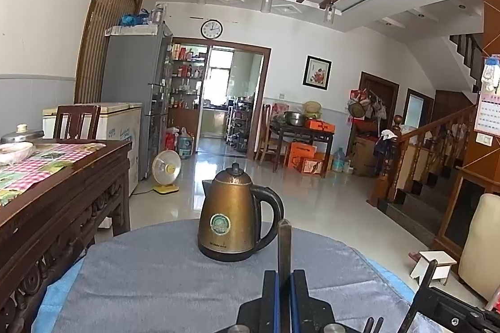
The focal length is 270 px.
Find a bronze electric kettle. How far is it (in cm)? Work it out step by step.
Location: (230, 214)
Opposite edges: (237, 261), (245, 171)
Apparent size = √((245 - 237)² + (261 - 171)²) = 90 px
Physical size ≈ 22.6 cm
Distance = focal length · physical size / apparent size = 270 · 22.6 / 90 = 67.8 cm
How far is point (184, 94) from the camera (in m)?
4.272
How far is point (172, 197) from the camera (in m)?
2.591
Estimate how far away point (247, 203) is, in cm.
66.5
